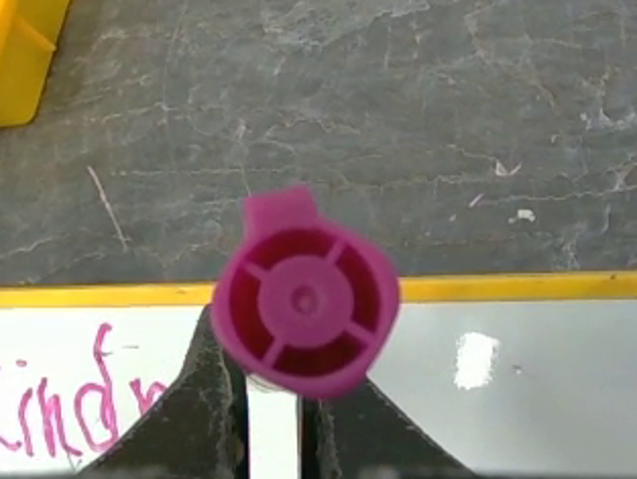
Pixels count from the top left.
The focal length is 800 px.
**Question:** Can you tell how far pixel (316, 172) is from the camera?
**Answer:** 397 millimetres

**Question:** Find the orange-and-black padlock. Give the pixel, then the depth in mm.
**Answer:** There isn't an orange-and-black padlock in this view.

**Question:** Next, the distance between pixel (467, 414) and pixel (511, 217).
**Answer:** 165 millimetres

